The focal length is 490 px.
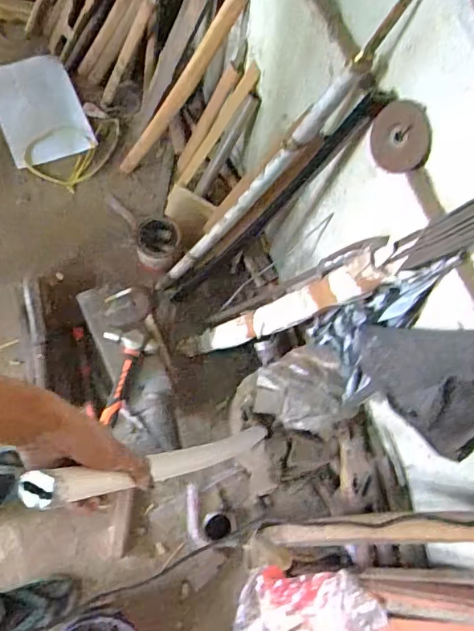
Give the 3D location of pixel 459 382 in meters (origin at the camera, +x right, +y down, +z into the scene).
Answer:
(0.304, 0.091, 0.669)

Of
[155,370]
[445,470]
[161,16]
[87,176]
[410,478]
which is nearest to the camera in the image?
[445,470]

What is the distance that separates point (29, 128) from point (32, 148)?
0.197 ft

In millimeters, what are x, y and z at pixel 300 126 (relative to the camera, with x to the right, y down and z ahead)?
(106, -314, 814)

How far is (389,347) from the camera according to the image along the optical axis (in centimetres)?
79.2

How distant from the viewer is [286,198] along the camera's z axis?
95.1 centimetres

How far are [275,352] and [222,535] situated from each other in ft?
1.445

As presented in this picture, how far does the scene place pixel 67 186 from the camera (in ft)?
4.385

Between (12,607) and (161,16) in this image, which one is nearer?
(12,607)

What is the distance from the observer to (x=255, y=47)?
1.082 meters

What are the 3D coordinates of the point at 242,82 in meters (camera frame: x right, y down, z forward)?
(0.012, -0.542, 1.140)

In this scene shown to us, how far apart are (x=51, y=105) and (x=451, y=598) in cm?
145.4

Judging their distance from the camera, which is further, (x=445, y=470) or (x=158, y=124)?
(x=158, y=124)

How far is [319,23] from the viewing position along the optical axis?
2.755 feet

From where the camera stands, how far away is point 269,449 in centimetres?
103.9

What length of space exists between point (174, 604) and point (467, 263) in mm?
902

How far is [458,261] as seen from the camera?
2.260 feet

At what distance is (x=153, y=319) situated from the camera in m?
1.256

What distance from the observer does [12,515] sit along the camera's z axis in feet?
3.477

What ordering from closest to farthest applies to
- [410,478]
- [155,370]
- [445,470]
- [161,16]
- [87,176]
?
1. [445,470]
2. [410,478]
3. [155,370]
4. [161,16]
5. [87,176]

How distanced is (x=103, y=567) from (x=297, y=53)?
3.695ft

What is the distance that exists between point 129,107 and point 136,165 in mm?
177

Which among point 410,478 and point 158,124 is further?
point 158,124
